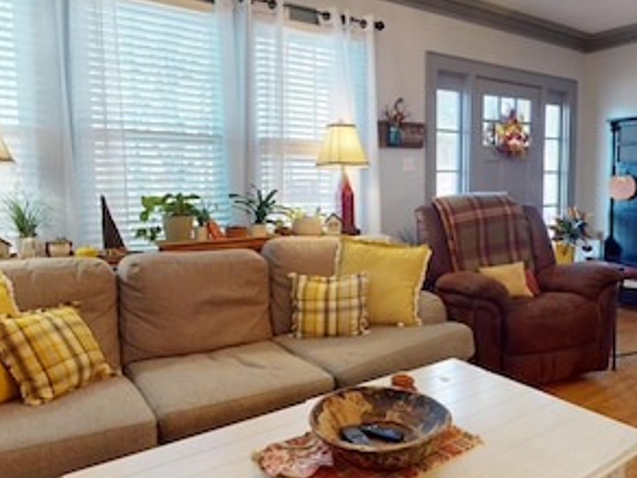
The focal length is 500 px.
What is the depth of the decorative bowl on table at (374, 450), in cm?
133.7
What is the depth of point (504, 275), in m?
3.066
